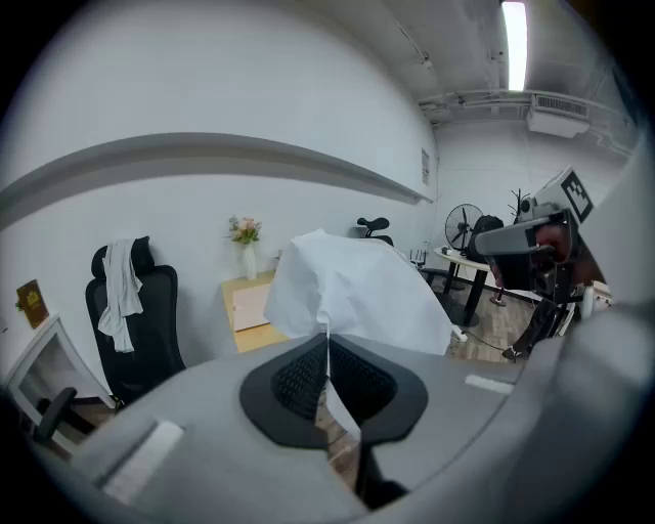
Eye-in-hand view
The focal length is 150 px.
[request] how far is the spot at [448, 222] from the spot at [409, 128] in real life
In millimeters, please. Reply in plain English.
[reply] The real-world distance between the spot at [409, 128] and the spot at [448, 222] is approximately 1565 millimeters.
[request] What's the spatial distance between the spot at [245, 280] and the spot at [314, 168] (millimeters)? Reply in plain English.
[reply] The real-world distance between the spot at [245, 280] and the spot at [314, 168] is approximately 904 millimeters.
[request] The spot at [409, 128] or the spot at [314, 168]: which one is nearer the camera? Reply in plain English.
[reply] Weighing the spot at [409, 128] against the spot at [314, 168] for camera distance, the nearer is the spot at [314, 168].
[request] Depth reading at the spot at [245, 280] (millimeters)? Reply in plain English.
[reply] In this image, the depth of the spot at [245, 280] is roughly 836 millimeters.
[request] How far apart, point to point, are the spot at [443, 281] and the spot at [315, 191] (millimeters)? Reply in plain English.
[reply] The spot at [315, 191] lies at a distance from the spot at [443, 281] of about 2822 millimeters.
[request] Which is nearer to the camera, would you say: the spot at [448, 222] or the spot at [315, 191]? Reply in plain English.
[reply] Looking at the spot at [448, 222] and the spot at [315, 191], what sits nearer the lens is the spot at [315, 191].
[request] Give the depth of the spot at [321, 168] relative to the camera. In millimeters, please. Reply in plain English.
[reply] Seen from the camera, the spot at [321, 168] lies at a depth of 1065 millimeters.
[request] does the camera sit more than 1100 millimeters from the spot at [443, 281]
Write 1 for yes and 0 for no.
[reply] 1
